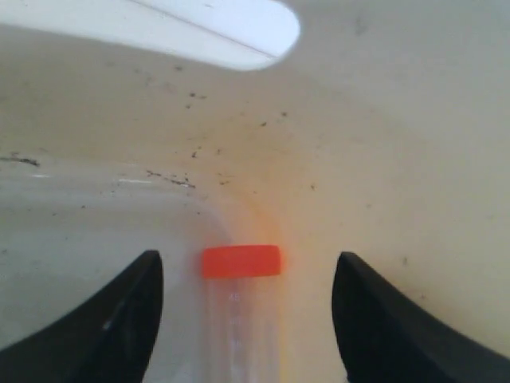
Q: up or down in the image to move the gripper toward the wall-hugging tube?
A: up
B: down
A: B
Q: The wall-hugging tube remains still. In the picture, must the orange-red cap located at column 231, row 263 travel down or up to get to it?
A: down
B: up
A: A
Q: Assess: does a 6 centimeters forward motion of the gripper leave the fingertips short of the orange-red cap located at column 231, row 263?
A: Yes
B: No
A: B
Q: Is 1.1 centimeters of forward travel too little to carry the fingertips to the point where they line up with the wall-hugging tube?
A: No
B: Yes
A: B
